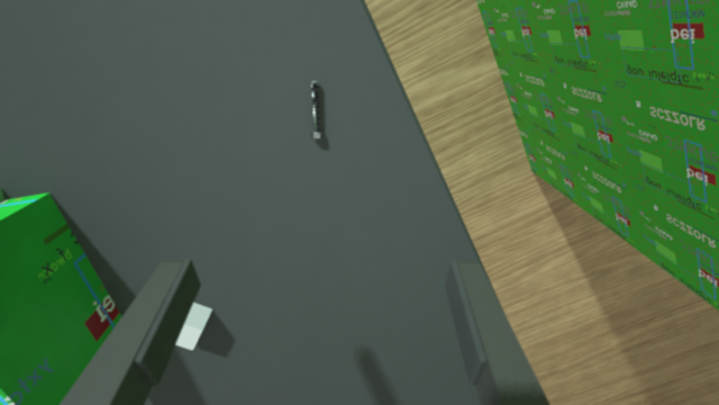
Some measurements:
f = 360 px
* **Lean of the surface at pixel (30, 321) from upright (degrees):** 0 deg
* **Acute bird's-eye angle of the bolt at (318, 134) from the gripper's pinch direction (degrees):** 89 deg
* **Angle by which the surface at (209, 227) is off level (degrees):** 0 deg
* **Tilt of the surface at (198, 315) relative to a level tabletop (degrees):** 90 deg
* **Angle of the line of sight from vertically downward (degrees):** 26 deg
